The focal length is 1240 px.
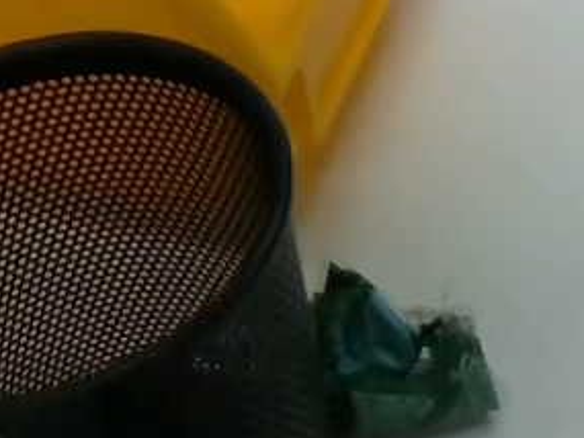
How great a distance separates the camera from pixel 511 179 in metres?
0.325

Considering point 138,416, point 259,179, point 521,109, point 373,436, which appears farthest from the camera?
point 521,109

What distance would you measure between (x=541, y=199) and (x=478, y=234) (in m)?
0.019

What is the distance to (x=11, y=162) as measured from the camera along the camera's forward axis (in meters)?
0.228

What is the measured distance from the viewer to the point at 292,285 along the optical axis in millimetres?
195

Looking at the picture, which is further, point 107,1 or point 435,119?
point 435,119

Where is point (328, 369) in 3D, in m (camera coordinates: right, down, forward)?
(0.007, 0.031, 0.254)

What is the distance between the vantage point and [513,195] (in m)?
0.321

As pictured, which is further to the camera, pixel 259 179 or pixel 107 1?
pixel 107 1

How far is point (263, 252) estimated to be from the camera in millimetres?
177

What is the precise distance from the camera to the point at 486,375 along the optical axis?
266 millimetres

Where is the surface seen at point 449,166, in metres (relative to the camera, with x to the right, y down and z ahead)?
(0.041, -0.014, 0.331)

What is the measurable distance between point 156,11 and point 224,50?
1.7 cm

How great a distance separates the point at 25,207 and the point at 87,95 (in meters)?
0.025

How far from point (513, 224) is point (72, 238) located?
126 millimetres

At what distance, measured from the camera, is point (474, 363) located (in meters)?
0.263

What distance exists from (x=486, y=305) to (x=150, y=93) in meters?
0.112

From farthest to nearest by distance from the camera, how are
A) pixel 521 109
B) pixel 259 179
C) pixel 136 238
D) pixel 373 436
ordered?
pixel 521 109, pixel 373 436, pixel 136 238, pixel 259 179

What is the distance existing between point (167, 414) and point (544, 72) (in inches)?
8.15

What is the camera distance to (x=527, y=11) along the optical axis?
14.65 inches

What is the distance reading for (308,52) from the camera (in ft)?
0.959

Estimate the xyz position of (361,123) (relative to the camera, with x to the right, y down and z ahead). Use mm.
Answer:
(19, -26, 348)

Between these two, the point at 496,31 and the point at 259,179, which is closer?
the point at 259,179
